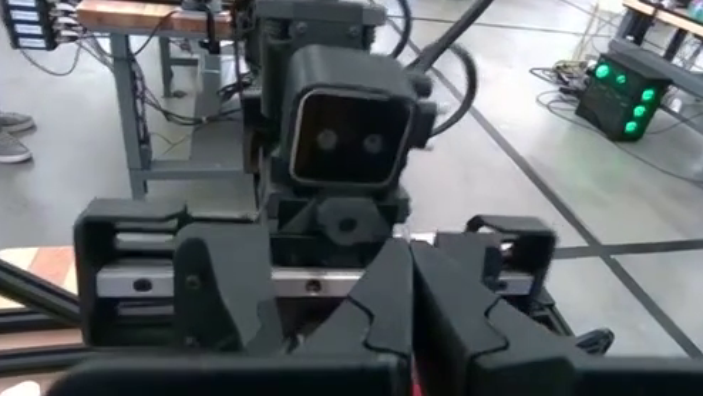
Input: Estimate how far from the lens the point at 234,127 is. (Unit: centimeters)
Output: 217 cm
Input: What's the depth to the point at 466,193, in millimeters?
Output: 2420 mm
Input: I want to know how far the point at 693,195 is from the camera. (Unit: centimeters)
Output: 268 cm
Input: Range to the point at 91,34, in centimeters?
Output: 155 cm
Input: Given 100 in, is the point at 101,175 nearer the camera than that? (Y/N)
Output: Y
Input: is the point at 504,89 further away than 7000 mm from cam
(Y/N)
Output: N
